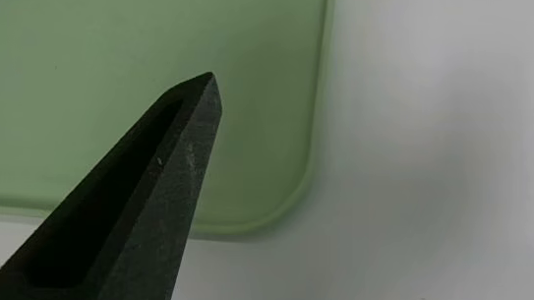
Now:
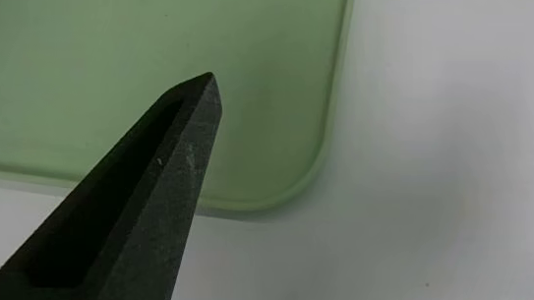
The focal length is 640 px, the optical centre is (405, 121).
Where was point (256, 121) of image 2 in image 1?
[242, 137]
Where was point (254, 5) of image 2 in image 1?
[233, 17]
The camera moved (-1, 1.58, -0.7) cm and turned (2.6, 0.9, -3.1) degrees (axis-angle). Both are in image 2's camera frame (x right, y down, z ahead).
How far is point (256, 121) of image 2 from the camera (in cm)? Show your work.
Same point in image 1: (242, 137)
Lens distortion: small
With the camera's turn undone = (242, 137) rotated by (-2.6, -0.9, 3.1) degrees = (230, 157)
Parallax in y = 157 − 121 = 36 px
Pixels from centre = 157 − 121 = 36 px
Depth = (focal length × move down − pixels from centre × move ahead) / parallax = (640 × 1.58 − 36 × (-0.7)) / 36 = (1011.2 − (-25.2)) / 36 = 1036.4 / 36 = 28.8 cm
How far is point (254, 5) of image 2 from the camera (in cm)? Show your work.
Same point in image 1: (233, 17)
Lens distortion: small
With the camera's turn undone = (233, 17) rotated by (-2.6, -0.9, 3.1) degrees = (228, 37)
Parallax in y = 37 − 5 = 32 px
Pixels from centre = 37 − 121 = -84 px
Depth = (focal length × move down − pixels from centre × move ahead) / parallax = (640 × 1.58 − (-84) × (-0.7)) / 32 = (1011.2 − 58.8) / 32 = 952.4 / 32 = 29.8 cm
